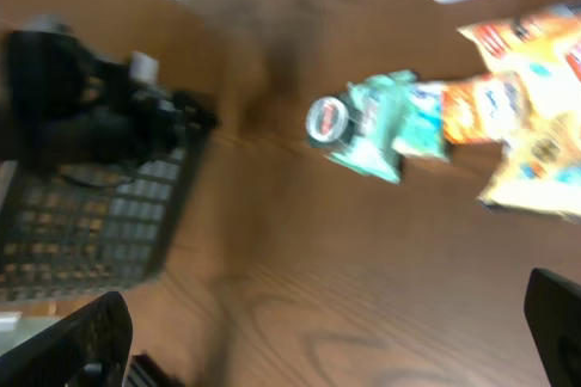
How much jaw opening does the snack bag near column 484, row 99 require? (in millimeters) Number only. 70
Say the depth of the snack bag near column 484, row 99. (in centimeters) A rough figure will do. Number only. 32
